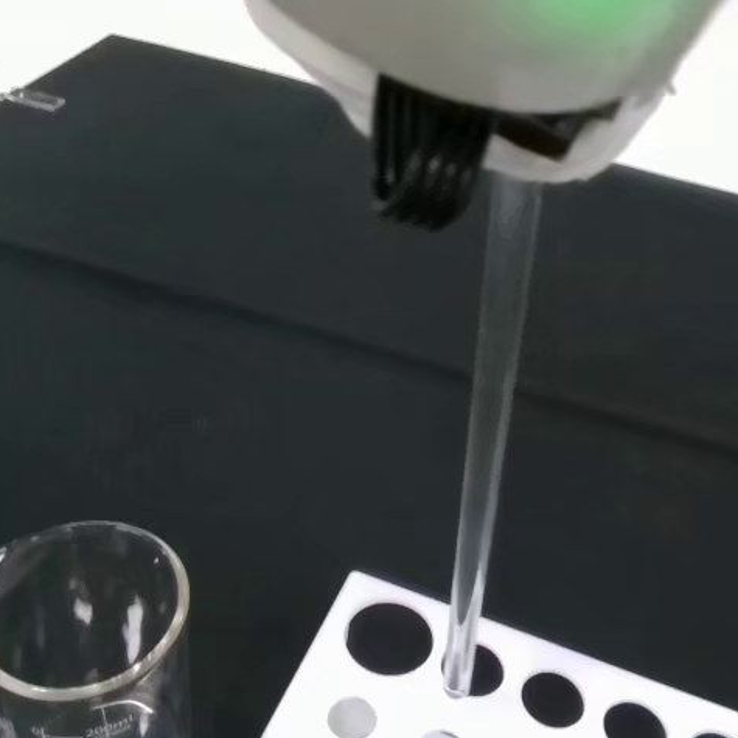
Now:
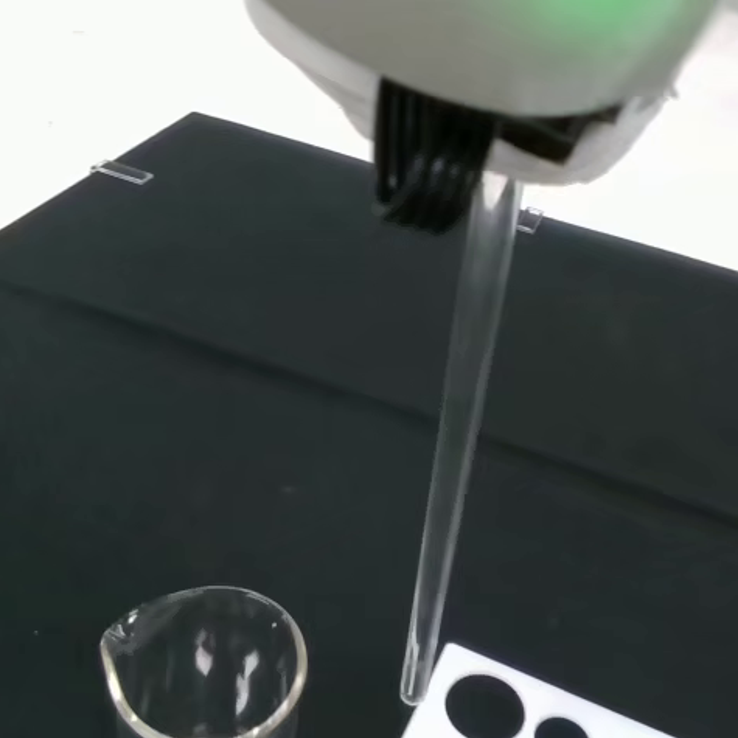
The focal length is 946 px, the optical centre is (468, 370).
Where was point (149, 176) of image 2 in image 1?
[62, 102]
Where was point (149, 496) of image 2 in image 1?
[53, 435]
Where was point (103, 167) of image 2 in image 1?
[12, 94]
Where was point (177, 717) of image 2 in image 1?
[55, 665]
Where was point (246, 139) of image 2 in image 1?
[169, 60]
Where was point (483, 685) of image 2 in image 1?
[393, 614]
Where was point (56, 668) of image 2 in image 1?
out of view
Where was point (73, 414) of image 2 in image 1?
out of view
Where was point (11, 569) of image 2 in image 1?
out of view
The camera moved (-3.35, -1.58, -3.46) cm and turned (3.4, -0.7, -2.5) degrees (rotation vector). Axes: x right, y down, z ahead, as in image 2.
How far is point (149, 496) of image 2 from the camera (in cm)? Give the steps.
Match in image 1: (53, 435)
Lens distortion: small
Without the rotation = (53, 435) rotated by (-3.4, 0.7, 2.5) degrees = (61, 473)
Disparity in x = 61 - 149 = -88 px
Pixels from centre = 61 - 468 = -407 px
Depth = (focal length × move right - pixels from centre × move ahead) / disparity = (946 × (-3.35) - (-407) × (-3.46)) / (-88) = (-3169.1 - 1408.22) / (-88) = -4577.32 / (-88) = 52.0 cm
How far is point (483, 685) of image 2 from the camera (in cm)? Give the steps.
Match in image 1: (393, 614)
Lens distortion: small
Without the rotation = (393, 614) rotated by (-3.4, 0.7, 2.5) degrees = (391, 671)
Disparity in x = 391 - 483 = -92 px
Pixels from centre = 391 - 468 = -77 px
Depth = (focal length × move right - pixels from centre × move ahead) / disparity = (946 × (-3.35) - (-77) × (-3.46)) / (-92) = (-3169.1 - 266.42) / (-92) = -3435.52 / (-92) = 37.3 cm
